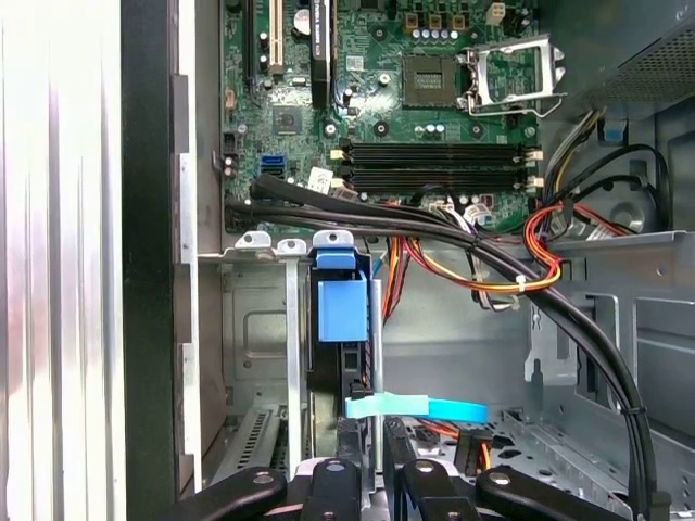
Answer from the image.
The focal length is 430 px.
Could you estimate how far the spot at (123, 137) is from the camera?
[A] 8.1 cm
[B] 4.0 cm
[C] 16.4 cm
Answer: C
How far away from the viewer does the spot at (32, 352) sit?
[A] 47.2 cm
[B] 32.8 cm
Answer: B
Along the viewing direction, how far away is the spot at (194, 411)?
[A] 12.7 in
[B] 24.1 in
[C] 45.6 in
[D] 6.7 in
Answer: D
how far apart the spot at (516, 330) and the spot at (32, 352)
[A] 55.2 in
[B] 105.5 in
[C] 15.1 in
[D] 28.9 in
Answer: C
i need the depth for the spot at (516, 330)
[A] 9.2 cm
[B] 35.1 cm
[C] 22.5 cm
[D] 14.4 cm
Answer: B
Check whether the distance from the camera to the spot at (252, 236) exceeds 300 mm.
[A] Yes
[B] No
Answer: B
